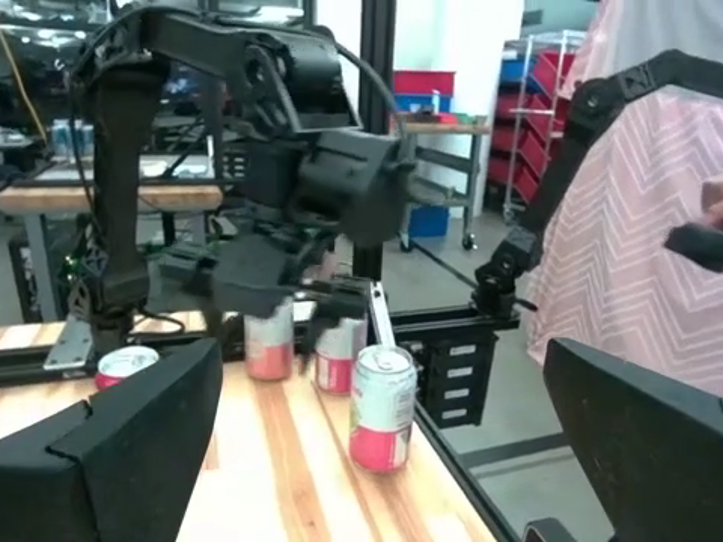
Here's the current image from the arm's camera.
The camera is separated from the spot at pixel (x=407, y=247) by 11.8ft.
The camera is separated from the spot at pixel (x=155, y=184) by 5.6ft.
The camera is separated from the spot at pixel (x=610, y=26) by 6.1ft.
